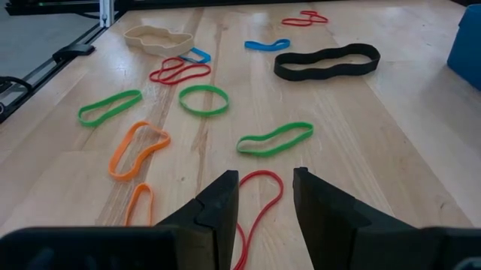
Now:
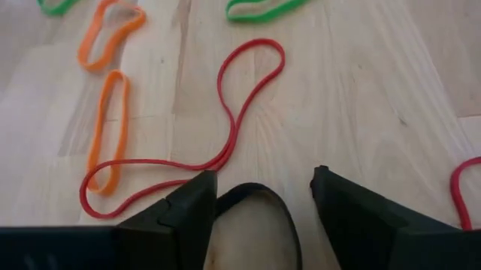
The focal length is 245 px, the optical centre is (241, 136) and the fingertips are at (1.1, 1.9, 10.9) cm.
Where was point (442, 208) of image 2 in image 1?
out of view
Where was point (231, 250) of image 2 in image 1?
out of view
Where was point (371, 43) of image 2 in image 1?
[339, 173]
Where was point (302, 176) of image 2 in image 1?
out of view
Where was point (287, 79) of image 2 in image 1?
[285, 205]
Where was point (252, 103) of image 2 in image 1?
[259, 223]
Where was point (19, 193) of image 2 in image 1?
out of view
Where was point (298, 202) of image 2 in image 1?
out of view
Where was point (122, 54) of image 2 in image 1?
[148, 169]
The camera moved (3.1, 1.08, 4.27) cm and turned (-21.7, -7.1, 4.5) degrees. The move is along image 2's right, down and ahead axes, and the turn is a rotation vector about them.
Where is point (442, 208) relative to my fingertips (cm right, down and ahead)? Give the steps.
In image 1: out of view, so can't triangulate
Estimated depth ≈ 10.2 cm
Right of the camera ≈ 8.5 cm
Down from the camera ≈ 3.1 cm
From the fingertips = (right, down, depth) - fingertips = (8.5, 3.1, 10.2) - (1.1, 1.9, 10.9) = (7.4, 1.2, -0.7) cm
Between the fingers? no
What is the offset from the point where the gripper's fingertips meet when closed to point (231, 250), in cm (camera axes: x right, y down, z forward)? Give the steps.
In image 1: out of view, so can't triangulate
Estimated depth ≈ 11.2 cm
Right of the camera = (x - centre x) * depth / focal length = (231 - 241) * 11.2 / 245 = -0.5 cm
Down from the camera = (y - centre y) * depth / focal length = (250 - 136) * 11.2 / 245 = 5.2 cm
From the fingertips = (right, down, depth) - fingertips = (-0.5, 5.2, 11.2) - (1.1, 1.9, 10.9) = (-1.6, 3.3, 0.3) cm
Between the fingers? no
